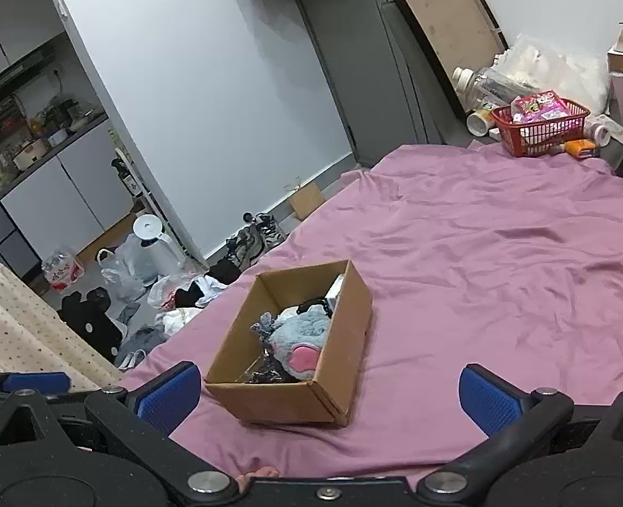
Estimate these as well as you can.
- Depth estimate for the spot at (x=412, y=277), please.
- 22.3 in
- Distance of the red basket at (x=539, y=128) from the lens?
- 26.4 in
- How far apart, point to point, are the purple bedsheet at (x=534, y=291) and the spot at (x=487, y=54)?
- 32.9 in
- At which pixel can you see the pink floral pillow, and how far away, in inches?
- not in the image
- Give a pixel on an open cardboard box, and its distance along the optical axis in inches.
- (x=285, y=402), 16.2 in
